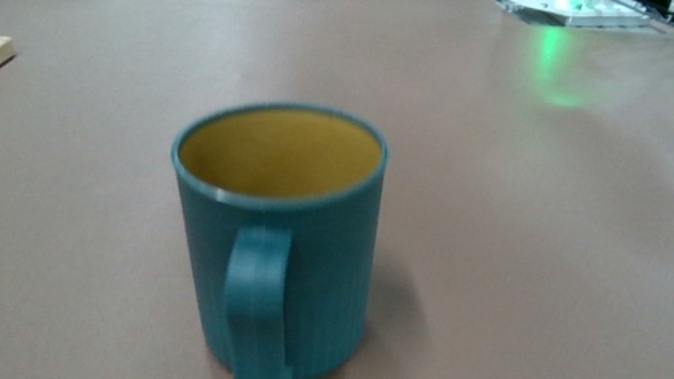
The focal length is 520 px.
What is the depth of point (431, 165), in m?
0.394
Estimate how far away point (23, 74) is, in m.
0.489
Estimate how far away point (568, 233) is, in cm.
33.2
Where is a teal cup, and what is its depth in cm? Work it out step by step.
Pixel: (279, 178)
Opposite edges: (270, 103), (319, 377)
Apparent span = √((319 - 270)² + (377 - 103)²) = 278 px
Actual span ≈ 11.9 cm
Distance from the camera = focal length · actual span / apparent span = 520 · 11.9 / 278 = 22.3 cm
